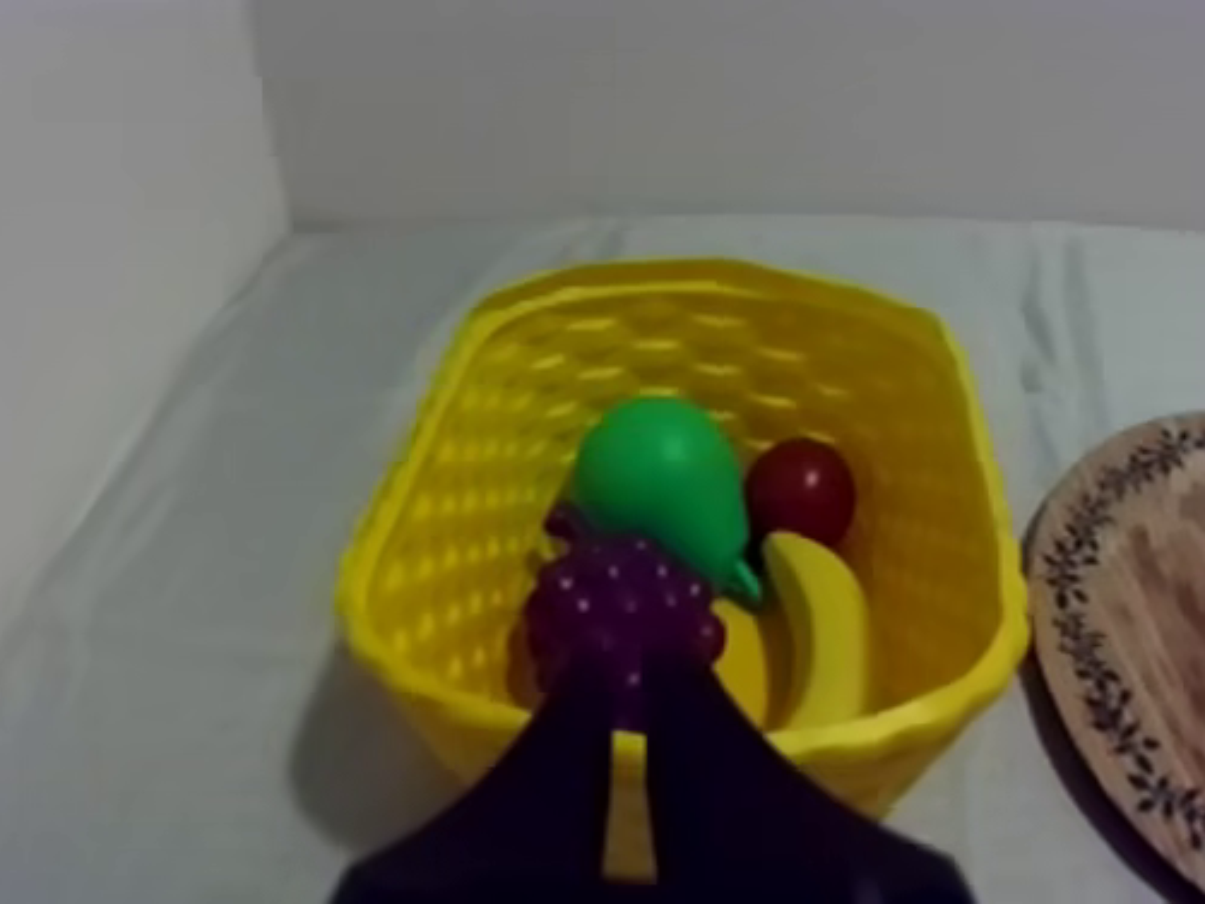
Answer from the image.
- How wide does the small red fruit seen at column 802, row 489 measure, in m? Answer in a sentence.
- The width of the small red fruit seen at column 802, row 489 is 0.046 m.
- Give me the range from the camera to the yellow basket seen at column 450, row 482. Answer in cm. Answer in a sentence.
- The yellow basket seen at column 450, row 482 is at a depth of 33.9 cm.
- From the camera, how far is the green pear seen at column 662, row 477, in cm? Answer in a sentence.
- The green pear seen at column 662, row 477 has a depth from the camera of 36.5 cm.
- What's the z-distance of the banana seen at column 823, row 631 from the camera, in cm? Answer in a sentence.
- The range from the camera to the banana seen at column 823, row 631 is 32.6 cm.
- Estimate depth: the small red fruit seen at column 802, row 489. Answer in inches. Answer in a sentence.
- The estimated depth of the small red fruit seen at column 802, row 489 from the camera is 14.8 in.
